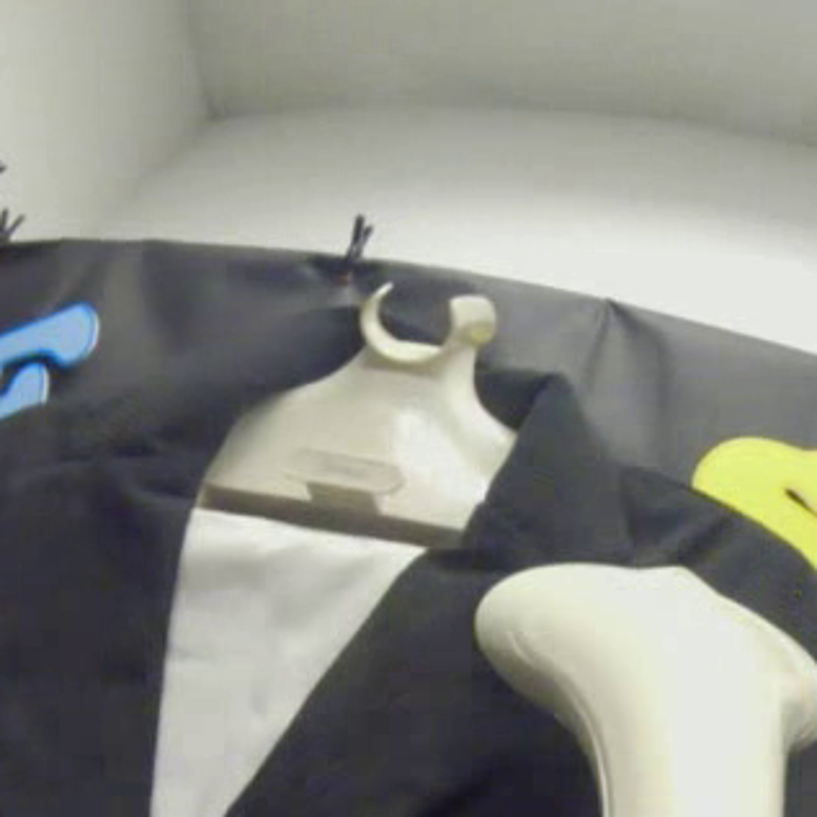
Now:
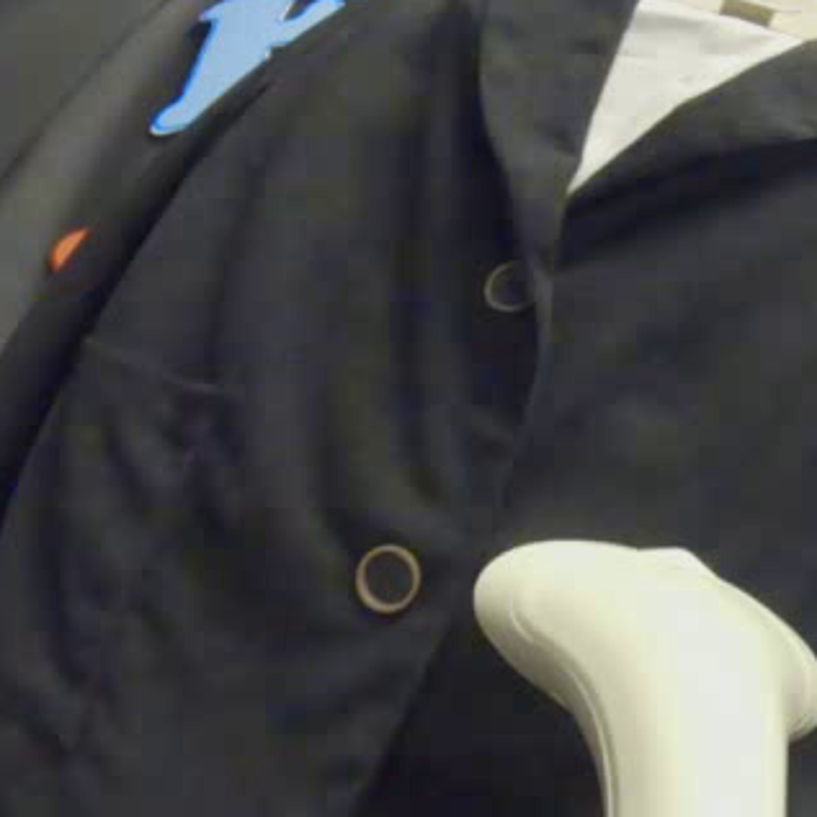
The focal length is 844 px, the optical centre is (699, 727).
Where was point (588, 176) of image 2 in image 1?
out of view
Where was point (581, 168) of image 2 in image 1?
out of view
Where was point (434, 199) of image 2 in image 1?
out of view
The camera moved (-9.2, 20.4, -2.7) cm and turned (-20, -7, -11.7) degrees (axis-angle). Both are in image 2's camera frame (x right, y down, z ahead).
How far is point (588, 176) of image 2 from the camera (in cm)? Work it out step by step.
Same point in image 1: out of view, so can't triangulate
Estimated depth: about 24.5 cm
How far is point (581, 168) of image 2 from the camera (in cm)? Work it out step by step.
Same point in image 1: out of view, so can't triangulate
Estimated depth: about 24.8 cm
